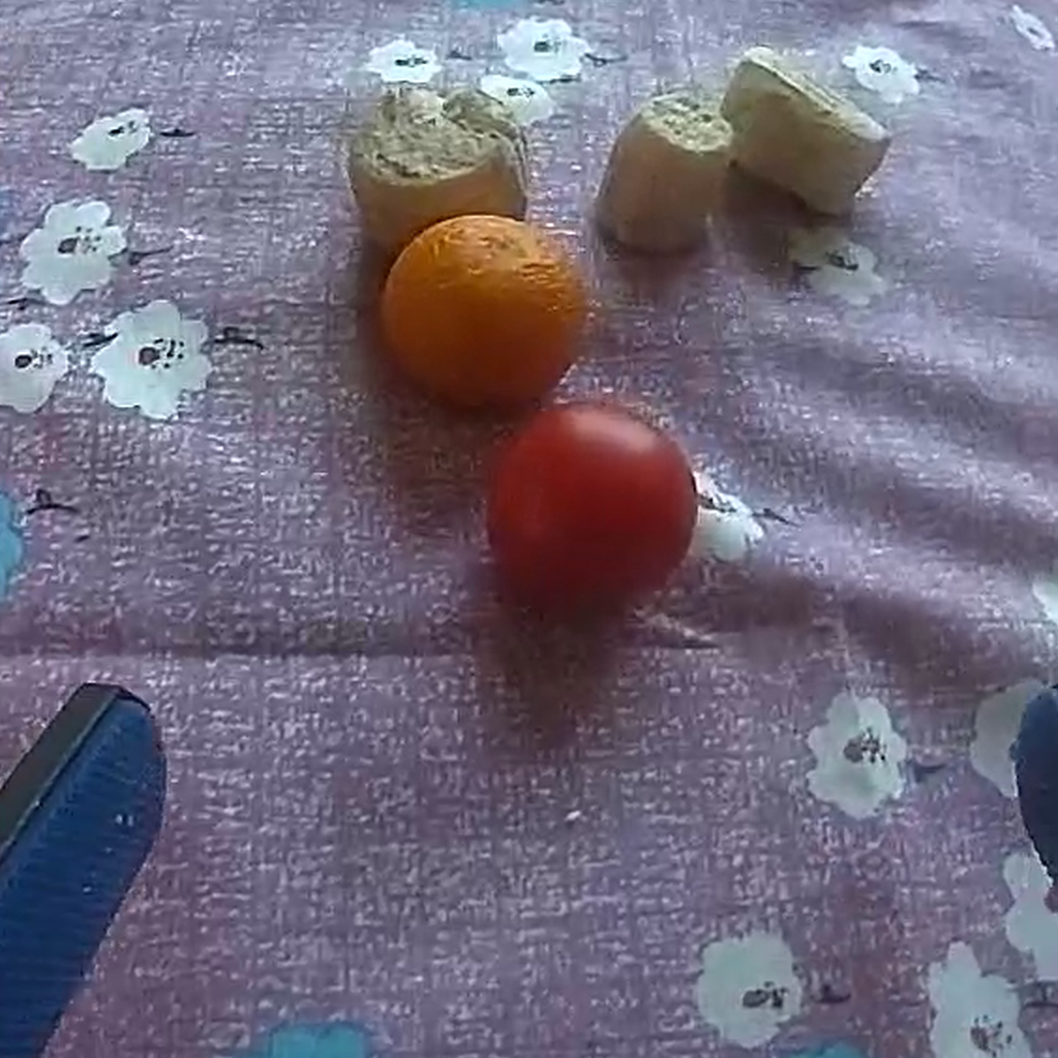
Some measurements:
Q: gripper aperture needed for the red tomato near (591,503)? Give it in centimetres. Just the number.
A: 3.2
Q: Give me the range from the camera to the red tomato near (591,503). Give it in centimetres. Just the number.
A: 17.0
